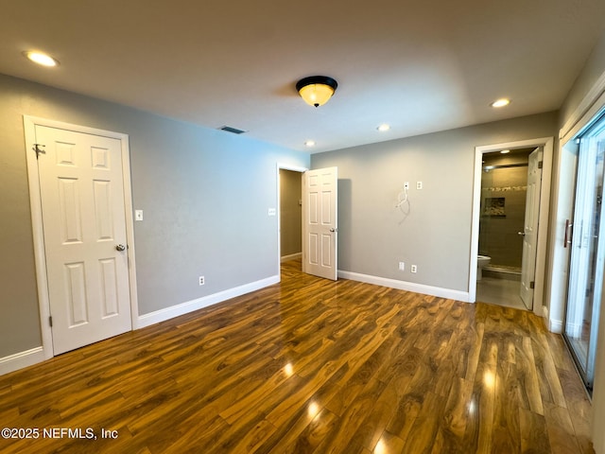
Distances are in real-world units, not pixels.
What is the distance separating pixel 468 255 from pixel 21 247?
15.7ft

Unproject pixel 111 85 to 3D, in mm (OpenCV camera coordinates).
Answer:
(-1650, -1218, 2201)

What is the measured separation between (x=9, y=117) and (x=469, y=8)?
3320 mm

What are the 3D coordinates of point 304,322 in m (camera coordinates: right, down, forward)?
(0.03, 1.09, 2.93)

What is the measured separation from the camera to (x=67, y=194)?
232 cm

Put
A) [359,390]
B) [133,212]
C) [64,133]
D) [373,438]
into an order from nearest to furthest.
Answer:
[373,438] → [359,390] → [64,133] → [133,212]

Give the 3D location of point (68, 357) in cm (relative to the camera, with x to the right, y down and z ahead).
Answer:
(-210, 117, 229)

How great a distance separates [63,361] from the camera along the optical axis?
2225 millimetres

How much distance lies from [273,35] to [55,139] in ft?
7.01

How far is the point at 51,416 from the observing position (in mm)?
1632

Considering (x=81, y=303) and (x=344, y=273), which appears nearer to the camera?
(x=81, y=303)

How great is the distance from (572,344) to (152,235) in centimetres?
432

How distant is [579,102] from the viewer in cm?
203

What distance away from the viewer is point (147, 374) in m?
2.04

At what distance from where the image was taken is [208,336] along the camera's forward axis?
2645mm

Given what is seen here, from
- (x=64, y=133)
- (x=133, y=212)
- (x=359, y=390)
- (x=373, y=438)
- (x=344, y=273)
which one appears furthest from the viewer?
(x=344, y=273)

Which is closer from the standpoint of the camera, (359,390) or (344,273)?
(359,390)

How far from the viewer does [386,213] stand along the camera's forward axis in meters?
4.20

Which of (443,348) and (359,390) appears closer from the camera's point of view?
(359,390)

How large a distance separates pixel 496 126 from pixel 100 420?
15.6 feet

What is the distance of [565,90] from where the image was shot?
234 centimetres

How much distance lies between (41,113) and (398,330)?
12.8 feet

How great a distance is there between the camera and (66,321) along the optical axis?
2.35 m
